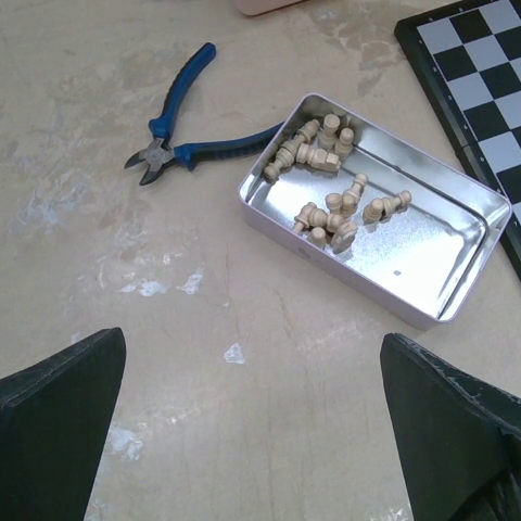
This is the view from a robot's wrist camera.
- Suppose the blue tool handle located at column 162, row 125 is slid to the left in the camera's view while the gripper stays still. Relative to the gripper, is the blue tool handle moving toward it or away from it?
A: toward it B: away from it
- B
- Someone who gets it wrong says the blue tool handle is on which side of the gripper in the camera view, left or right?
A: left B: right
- B
